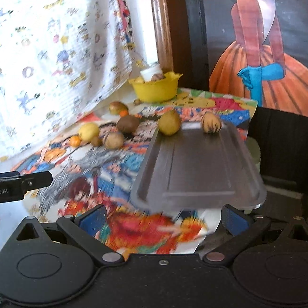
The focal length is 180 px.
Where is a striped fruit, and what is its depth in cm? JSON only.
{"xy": [211, 123], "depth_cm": 40.1}
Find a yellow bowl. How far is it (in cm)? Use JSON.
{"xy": [154, 88], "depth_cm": 61.4}
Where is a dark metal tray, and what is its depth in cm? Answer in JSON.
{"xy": [200, 165], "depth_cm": 32.5}
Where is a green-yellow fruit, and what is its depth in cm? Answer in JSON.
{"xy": [169, 123], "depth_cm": 42.3}
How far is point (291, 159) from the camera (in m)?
0.89
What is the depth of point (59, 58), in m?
0.39
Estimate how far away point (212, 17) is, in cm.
65.8
